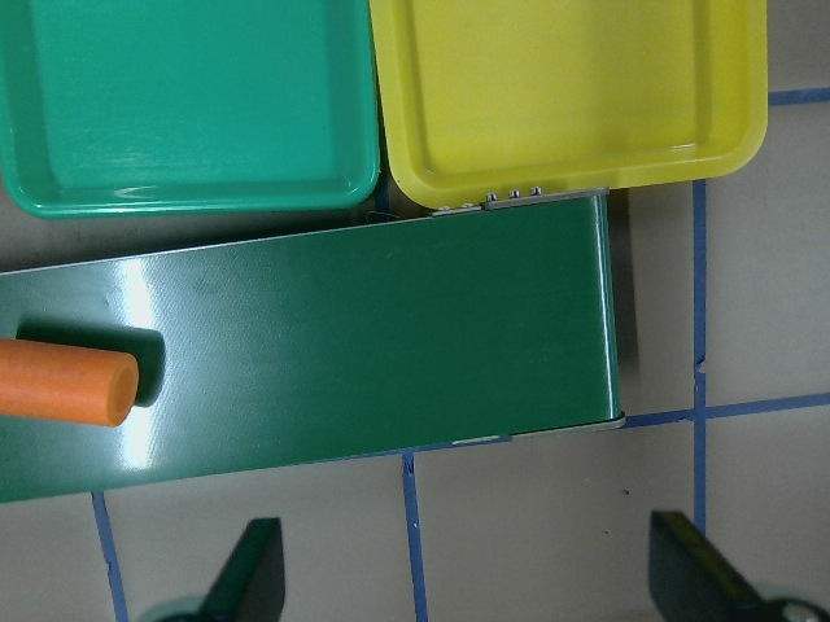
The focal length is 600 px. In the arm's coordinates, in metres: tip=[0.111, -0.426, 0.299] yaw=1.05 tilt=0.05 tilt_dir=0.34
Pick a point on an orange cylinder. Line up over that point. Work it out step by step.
Orange cylinder: pixel (65, 382)
Going straight down, the gripper lands at: (424, 356)
Error right in the image: about -0.213 m
Error up in the image: about -0.004 m
Image right, in the arm's axes = (cos(yaw), sin(yaw)) = (cos(1.05), sin(1.05)) = (0.498, 0.867)
Image up, in the arm's axes = (-sin(yaw), cos(yaw)) = (-0.867, 0.498)
Move = error right * image right + error up * image up = -0.213 * (0.498, 0.867) + (-0.004) * (-0.867, 0.498) = (-0.103, -0.187) m
New position = tip + move = (0.111, -0.426) + (-0.103, -0.187) = (0.008, -0.613) m
Distance to move = sqrt((-0.103)^2 + (-0.187)^2) = 0.213 m
Lined up already (within 0.02 m)? 0.213 >= 0.02, so no
